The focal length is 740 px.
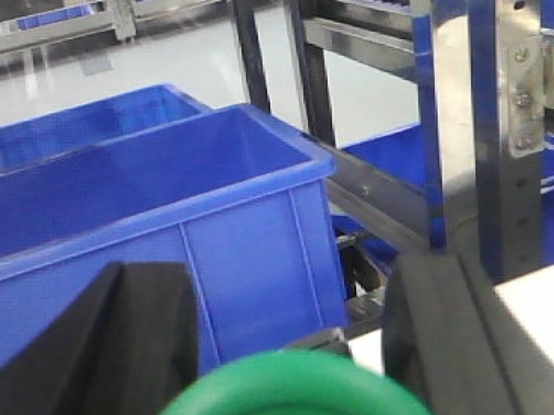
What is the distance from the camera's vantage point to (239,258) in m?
0.672

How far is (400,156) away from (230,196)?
1.181 meters

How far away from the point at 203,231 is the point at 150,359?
554 mm

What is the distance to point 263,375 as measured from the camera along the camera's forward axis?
82 mm

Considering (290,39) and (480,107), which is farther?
(290,39)

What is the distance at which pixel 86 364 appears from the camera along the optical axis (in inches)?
3.62

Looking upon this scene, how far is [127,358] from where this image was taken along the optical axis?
0.098 m

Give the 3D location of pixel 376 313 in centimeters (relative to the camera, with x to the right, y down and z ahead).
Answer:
(10.1, 10.6, 77.8)

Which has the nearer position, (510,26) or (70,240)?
(70,240)

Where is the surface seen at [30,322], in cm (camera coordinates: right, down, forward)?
(-20.1, 9.2, 63.2)

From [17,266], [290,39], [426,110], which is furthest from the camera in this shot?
[290,39]

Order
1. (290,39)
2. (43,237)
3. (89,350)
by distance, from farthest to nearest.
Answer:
1. (290,39)
2. (43,237)
3. (89,350)

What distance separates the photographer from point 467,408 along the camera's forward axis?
0.083 m

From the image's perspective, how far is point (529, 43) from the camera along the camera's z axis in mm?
702

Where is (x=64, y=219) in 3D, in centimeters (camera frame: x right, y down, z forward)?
(-26.3, 1.4, 93.8)

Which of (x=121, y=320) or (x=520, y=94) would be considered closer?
(x=121, y=320)

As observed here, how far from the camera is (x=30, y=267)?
1.994 feet

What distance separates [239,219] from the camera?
2.160 ft

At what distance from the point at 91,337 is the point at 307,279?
607mm

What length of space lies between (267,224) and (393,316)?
0.559m

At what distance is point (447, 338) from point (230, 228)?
56.8 centimetres

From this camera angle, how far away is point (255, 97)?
1.350m

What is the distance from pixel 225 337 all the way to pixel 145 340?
0.600m
